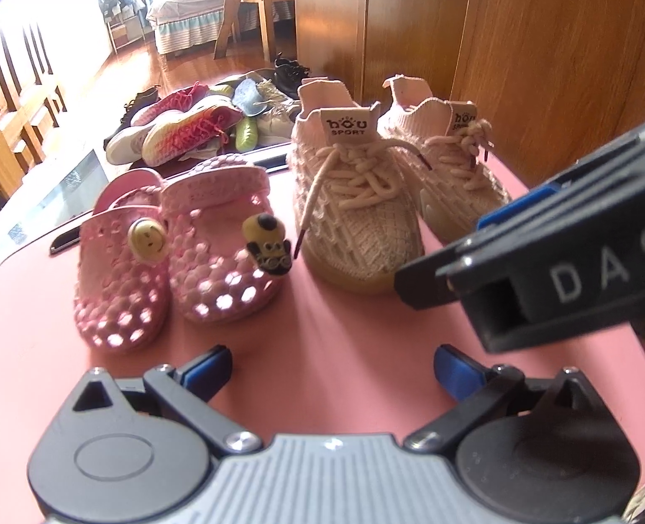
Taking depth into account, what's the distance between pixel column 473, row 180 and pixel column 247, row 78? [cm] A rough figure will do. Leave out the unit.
90

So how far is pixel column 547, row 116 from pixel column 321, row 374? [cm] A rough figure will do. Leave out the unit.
30

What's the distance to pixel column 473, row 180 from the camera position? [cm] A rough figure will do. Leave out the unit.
18

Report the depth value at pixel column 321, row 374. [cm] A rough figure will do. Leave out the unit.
15

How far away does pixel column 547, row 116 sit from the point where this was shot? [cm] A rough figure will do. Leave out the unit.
22

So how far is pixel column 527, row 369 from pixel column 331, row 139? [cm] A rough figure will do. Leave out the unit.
17

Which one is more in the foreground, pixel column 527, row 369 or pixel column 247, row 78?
pixel column 527, row 369

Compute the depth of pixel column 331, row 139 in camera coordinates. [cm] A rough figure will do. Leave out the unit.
17

